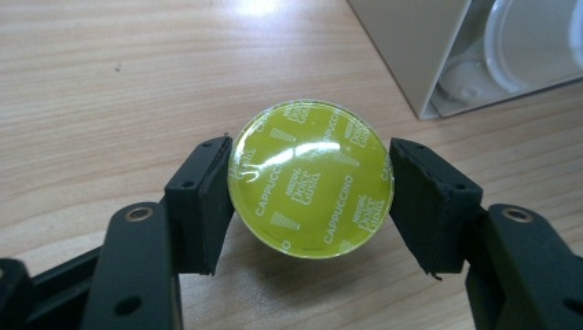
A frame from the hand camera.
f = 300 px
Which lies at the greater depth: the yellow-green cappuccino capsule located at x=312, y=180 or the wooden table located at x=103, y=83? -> The wooden table
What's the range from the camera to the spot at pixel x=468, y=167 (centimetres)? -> 15.1 cm
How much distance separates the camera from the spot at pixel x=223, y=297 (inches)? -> 4.4 in
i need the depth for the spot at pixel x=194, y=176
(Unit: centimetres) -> 7.7 cm
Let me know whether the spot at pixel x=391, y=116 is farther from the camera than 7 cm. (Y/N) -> Y
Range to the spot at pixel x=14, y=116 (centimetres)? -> 14.3 cm
